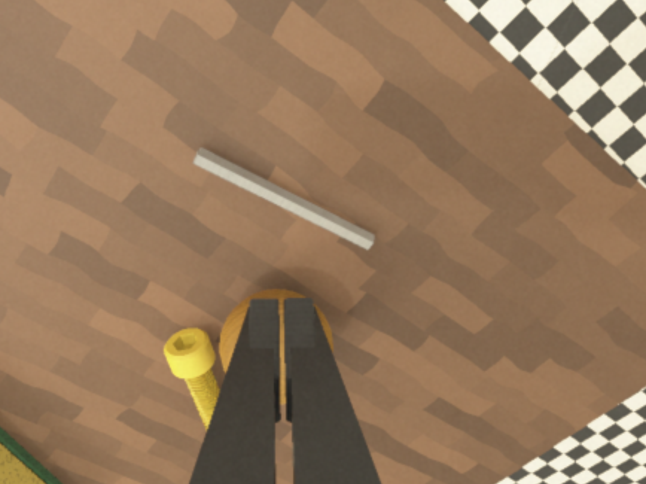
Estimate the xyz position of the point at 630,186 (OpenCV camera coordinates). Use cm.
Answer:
(11.0, -2.0, 22.1)

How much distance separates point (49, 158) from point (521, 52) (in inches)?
6.24

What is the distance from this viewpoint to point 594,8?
0.612ft

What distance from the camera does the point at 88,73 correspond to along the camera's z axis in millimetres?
181

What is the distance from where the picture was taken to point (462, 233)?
0.225m

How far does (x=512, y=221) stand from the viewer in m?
0.224

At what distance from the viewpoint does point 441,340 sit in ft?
0.833

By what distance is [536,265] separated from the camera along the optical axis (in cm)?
23.6

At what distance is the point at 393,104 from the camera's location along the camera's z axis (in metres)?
0.196

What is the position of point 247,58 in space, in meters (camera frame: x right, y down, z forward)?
(-0.024, -0.057, 0.183)

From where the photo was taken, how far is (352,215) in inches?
8.54

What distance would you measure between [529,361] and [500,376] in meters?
0.014
